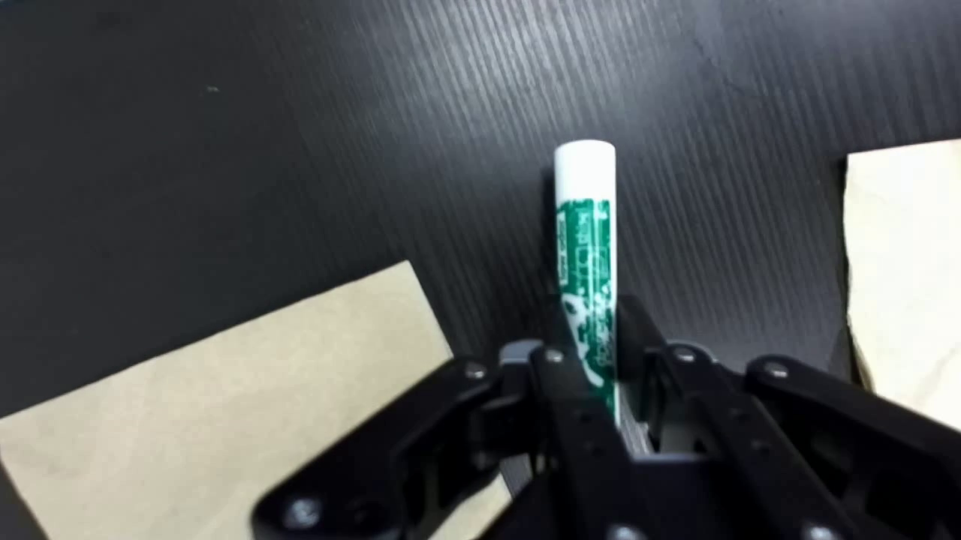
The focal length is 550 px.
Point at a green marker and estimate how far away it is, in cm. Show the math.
Pixel: (585, 241)
Opposite edges: (558, 283), (616, 282)
Apparent size = √((616 − 558)² + (283 − 282)²) = 58 px
Actual size ≈ 1.7 cm
Distance from the camera = focal length × actual size / apparent size = 550 × 1.7 / 58 = 16.1 cm
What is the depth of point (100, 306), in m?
0.192
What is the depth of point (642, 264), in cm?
19.2
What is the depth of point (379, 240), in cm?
18.9
